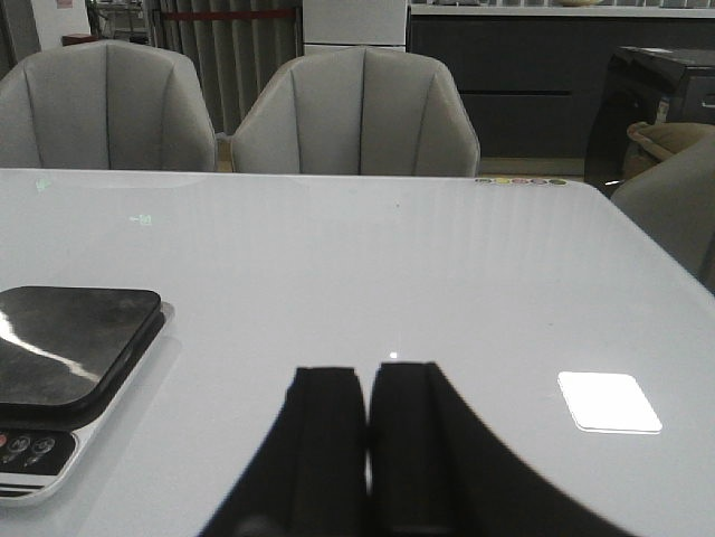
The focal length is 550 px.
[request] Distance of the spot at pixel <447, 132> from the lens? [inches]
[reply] I'd estimate 40.8in.
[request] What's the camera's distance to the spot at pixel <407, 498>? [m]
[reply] It's roughly 0.076m from the lens.
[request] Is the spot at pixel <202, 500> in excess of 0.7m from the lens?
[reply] No.
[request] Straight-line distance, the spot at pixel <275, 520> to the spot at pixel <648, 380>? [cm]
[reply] Approximately 42.9cm.
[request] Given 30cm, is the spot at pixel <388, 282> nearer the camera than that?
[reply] No.
